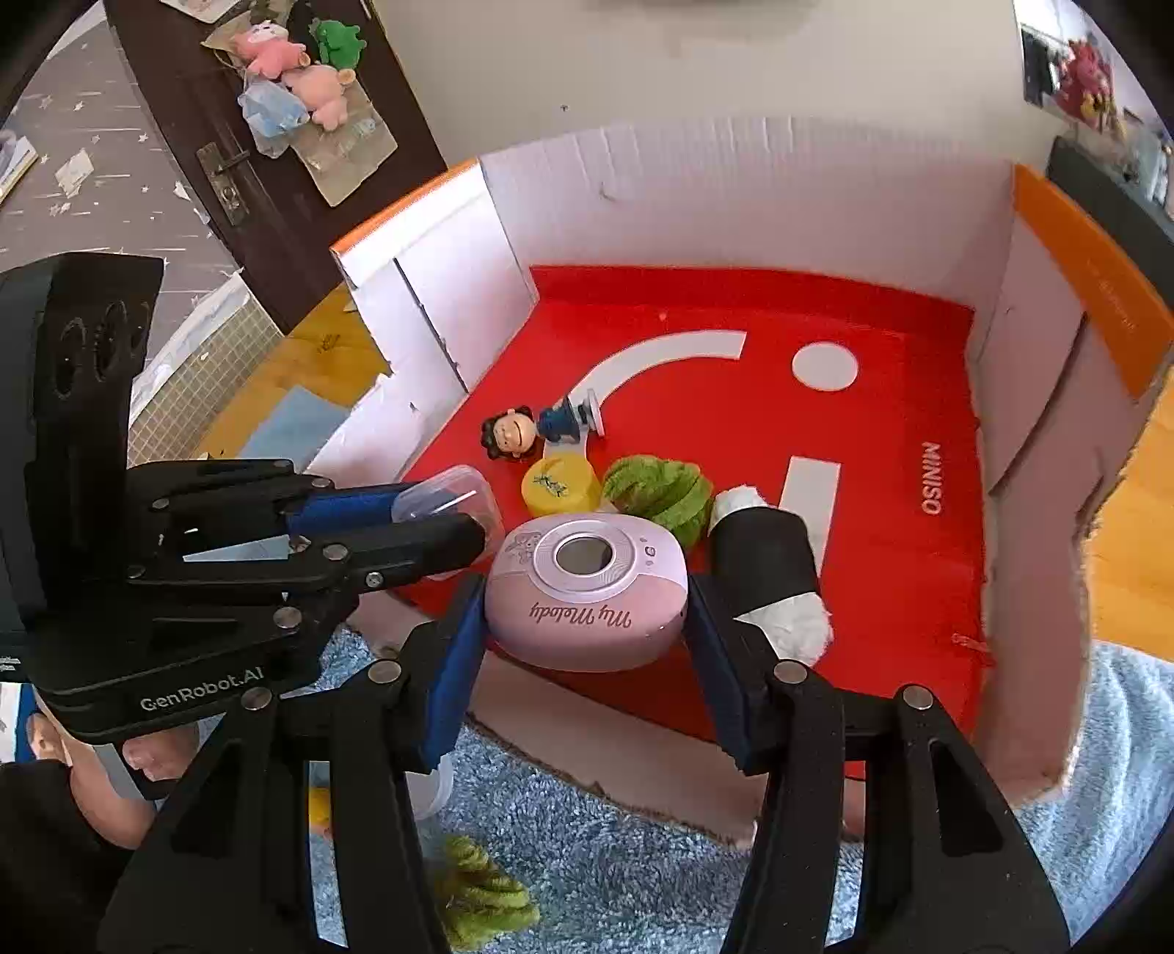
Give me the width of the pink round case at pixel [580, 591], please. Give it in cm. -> about 4.8 centimeters
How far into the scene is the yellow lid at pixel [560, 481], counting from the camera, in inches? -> about 6.6 inches
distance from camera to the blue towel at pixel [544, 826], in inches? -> about 4.3 inches
